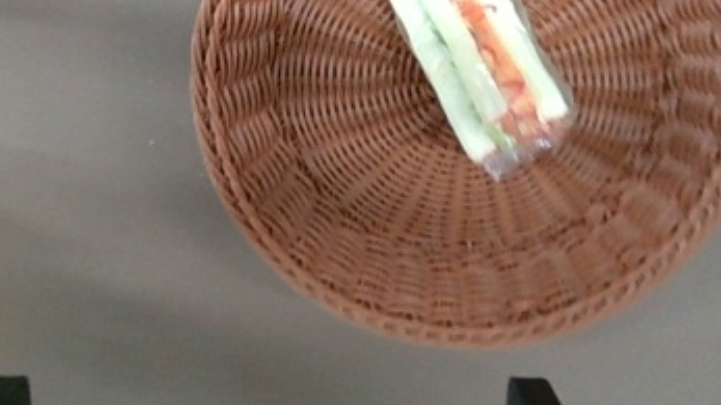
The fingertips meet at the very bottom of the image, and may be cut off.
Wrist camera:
### fingertips to the basket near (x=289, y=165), forward component along the gripper's pointing direction only? Measure in mm.
316 millimeters from the fingertips.

### Which direction and how far sideways to align the fingertips with the sandwich? Measure in mm.
Looks like 72 millimeters right.

### From the tips of the fingers, how far forward along the approach axis is the sandwich? Measure in mm.
The sandwich is 214 millimeters ahead.

### wrist view, fingers at the sandwich, up or down?
Up, as the camera sees it.

